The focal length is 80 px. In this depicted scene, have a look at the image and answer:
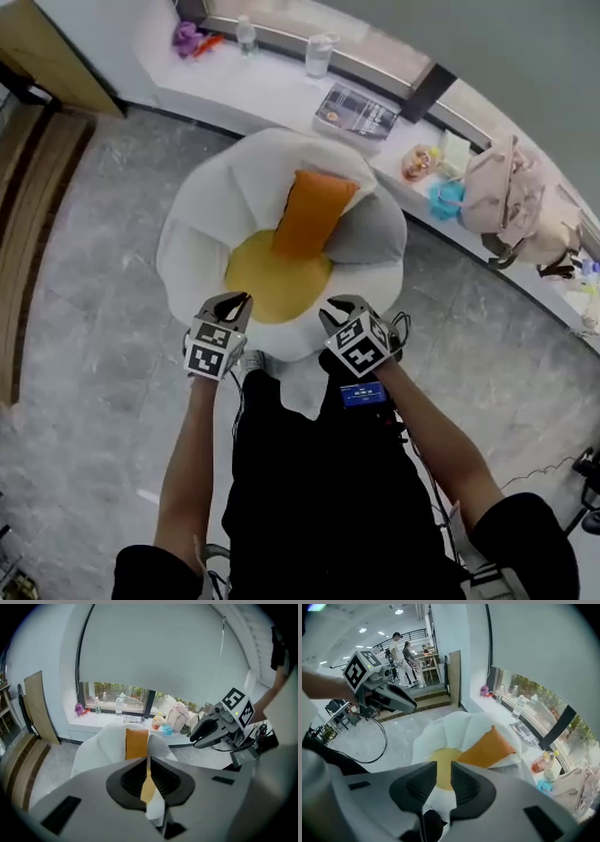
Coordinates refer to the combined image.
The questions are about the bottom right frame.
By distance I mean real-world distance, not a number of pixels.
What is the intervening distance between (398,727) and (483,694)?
5.153 feet

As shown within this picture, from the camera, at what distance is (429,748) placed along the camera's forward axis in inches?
25.83

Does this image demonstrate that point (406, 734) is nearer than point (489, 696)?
No

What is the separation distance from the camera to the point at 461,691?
1374 millimetres

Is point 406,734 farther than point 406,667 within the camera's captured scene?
No

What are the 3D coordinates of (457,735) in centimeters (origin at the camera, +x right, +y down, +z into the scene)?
(6.0, 11.7, 68.6)

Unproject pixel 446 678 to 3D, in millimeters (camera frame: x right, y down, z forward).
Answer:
(-107, -1170, 1855)

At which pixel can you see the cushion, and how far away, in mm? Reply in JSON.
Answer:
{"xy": [487, 747], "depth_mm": 422}

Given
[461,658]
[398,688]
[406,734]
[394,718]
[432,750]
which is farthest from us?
[394,718]

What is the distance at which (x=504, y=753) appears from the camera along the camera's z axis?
13.68 inches

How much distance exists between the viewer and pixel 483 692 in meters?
1.001

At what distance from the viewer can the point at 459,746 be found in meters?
0.691

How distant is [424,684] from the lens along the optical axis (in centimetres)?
218.4

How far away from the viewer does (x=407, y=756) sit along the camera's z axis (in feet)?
2.909

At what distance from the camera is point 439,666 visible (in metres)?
1.740

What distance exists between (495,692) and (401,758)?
157.9cm

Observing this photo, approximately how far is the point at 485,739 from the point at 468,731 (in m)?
0.211

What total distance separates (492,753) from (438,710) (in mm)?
1380
